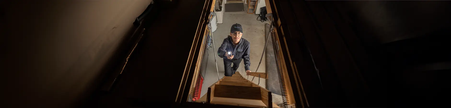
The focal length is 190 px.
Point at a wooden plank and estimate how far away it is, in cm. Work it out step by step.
Location: (237, 92)
Endpoints: (214, 90), (261, 93)
Span in pixels = sqrt((261 - 214)^2 + (93 - 90)^2) = 47 px
Actual span: about 33.4 cm
Depth = focal length * actual span / span in pixels = 190 * 33.4 / 47 = 135.0 cm
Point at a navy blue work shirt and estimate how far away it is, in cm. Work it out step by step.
Location: (236, 50)
Endpoints: (221, 44), (249, 58)
Span in pixels = sqrt((249 - 221)^2 + (58 - 44)^2) = 31 px
Actual span: about 45.5 cm
Depth = focal length * actual span / span in pixels = 190 * 45.5 / 31 = 278.9 cm
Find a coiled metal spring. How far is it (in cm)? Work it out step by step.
Location: (200, 67)
Endpoints: (194, 100), (209, 27)
Span in pixels = sqrt((209 - 194)^2 + (100 - 27)^2) = 75 px
Actual span: about 55.8 cm
Depth = focal length * actual span / span in pixels = 190 * 55.8 / 75 = 141.4 cm
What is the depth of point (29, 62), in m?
0.842
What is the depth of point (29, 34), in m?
0.832
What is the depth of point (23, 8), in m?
0.809
